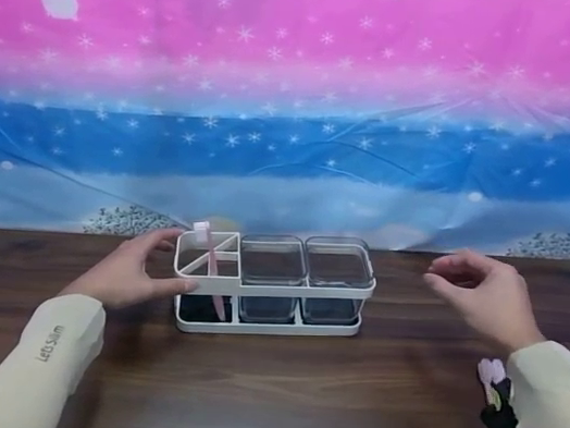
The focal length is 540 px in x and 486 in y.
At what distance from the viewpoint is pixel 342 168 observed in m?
0.75

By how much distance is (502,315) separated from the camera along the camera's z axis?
53.1 cm

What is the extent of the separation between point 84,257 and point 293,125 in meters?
0.34

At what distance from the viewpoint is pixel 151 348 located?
0.63 metres

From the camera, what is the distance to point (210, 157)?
70.0 centimetres

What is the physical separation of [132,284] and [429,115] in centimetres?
43.1

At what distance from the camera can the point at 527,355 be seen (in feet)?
1.61

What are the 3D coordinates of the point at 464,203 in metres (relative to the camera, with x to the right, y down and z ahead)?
(0.242, -0.016, 0.767)

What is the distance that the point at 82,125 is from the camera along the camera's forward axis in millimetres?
651

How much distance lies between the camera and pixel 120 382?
1.923 ft

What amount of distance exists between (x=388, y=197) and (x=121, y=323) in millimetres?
402

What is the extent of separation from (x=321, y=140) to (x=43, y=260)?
0.41 meters

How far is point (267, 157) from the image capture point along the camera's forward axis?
715 millimetres

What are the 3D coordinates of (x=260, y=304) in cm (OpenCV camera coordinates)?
(-3.1, 12.5, 67.8)

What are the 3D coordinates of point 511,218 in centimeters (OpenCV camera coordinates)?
(31.5, 0.7, 80.0)

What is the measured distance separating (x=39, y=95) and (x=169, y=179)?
0.20m

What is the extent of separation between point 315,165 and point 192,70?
0.22 metres

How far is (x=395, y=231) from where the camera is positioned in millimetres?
795
